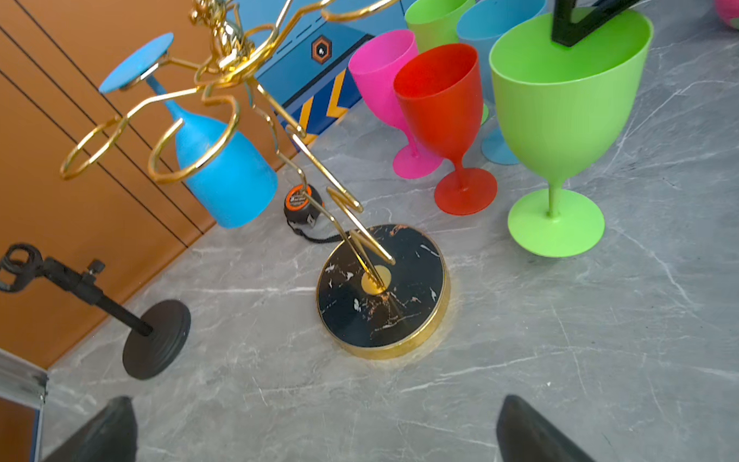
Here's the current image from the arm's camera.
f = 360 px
Operator: Assess if the spot at (x=522, y=209) is at a larger distance from the camera than the spot at (x=152, y=379). Write 1 for yes and 0 for no.
Robot: 0
Operator: Quick one: depth of the spot at (x=254, y=157), in inches?
Robot: I'd say 14.0 inches.
Operator: Depth check: is the spot at (x=324, y=364) in front of the spot at (x=628, y=436) from the camera's point of view? Write 1 for yes and 0 for no.
Robot: 0
Operator: Is the spot at (x=511, y=186) less than 10 inches out from the lens? Write 1 for yes and 0 for no.
Robot: 0
Operator: In this picture, how far from the camera is the spot at (x=381, y=111), in inches?
Robot: It's about 17.9 inches away.
Operator: I want to know how far the spot at (x=254, y=157) is from the spot at (x=522, y=209). Answer in inches.
Robot: ~10.6 inches
Operator: In the actual world, the spot at (x=324, y=364) is how far from the spot at (x=381, y=111), in inches?
Robot: They're about 11.4 inches apart.
